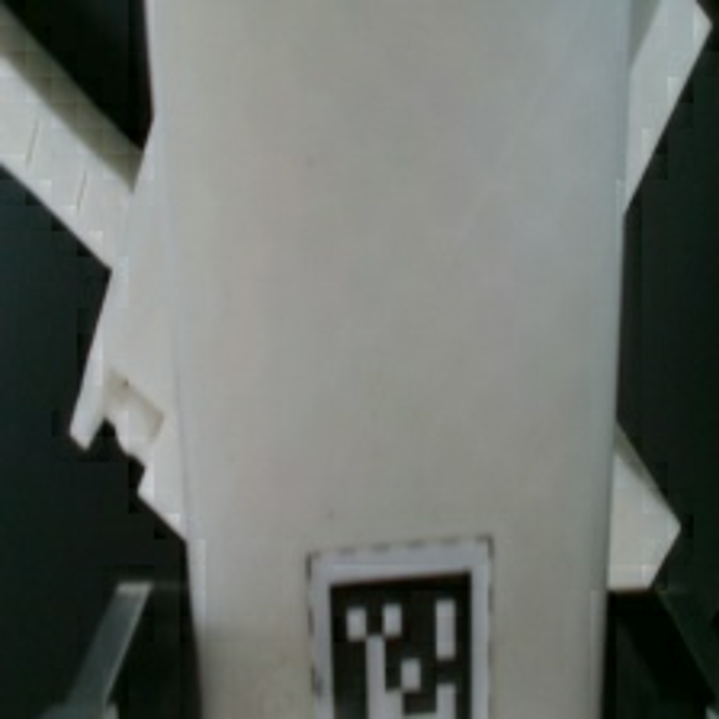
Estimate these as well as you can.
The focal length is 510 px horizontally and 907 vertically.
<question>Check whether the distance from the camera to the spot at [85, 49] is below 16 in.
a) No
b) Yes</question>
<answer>b)</answer>
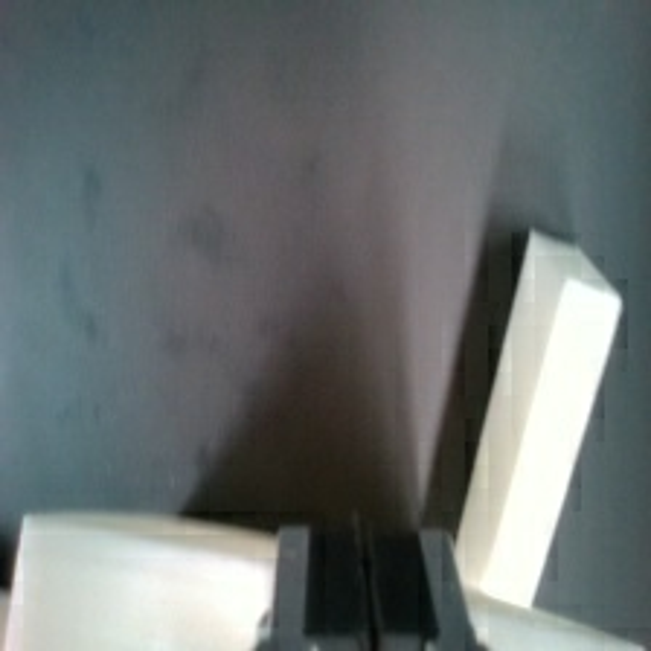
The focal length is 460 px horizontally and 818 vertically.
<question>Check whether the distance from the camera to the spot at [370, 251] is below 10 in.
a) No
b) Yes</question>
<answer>b)</answer>
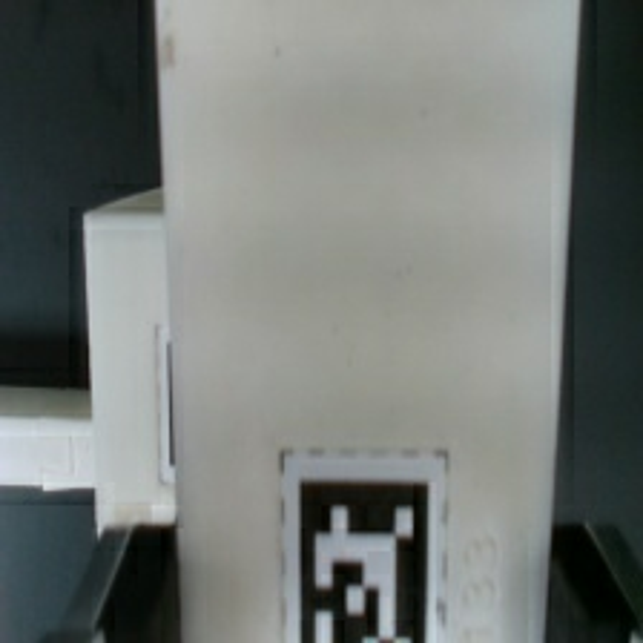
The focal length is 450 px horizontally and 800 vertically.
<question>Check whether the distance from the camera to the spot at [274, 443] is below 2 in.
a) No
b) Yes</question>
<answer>a)</answer>
